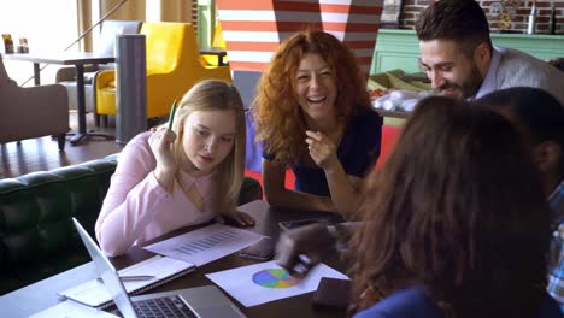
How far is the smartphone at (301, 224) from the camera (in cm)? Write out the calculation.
Opposite edges: (279, 228), (325, 219)
Real span across the line of sight ≈ 13.0 cm
Span in pixels = √((325 - 279)² + (228 - 219)²) = 47 px
Focal length ≈ 610 px
Depth = focal length · real span / span in pixels = 610 · 13.0 / 47 = 168.7 cm
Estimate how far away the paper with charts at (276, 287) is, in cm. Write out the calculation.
Opposite edges: (206, 274), (346, 278)
Real span across the line of sight ≈ 30.3 cm
Span in pixels = √((346 - 206)² + (278 - 274)²) = 140 px
Depth = focal length · real span / span in pixels = 610 · 30.3 / 140 = 132.0 cm
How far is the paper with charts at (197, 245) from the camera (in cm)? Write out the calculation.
Opposite edges: (144, 248), (264, 236)
Real span across the line of sight ≈ 30.6 cm
Span in pixels = √((264 - 144)² + (248 - 236)²) = 121 px
Depth = focal length · real span / span in pixels = 610 · 30.6 / 121 = 154.3 cm
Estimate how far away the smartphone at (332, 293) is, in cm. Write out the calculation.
Opposite edges: (313, 297), (350, 297)
Real span across the line of sight ≈ 7.6 cm
Span in pixels = 350 - 313 = 37 px
Depth = focal length · real span / span in pixels = 610 · 7.6 / 37 = 125.3 cm
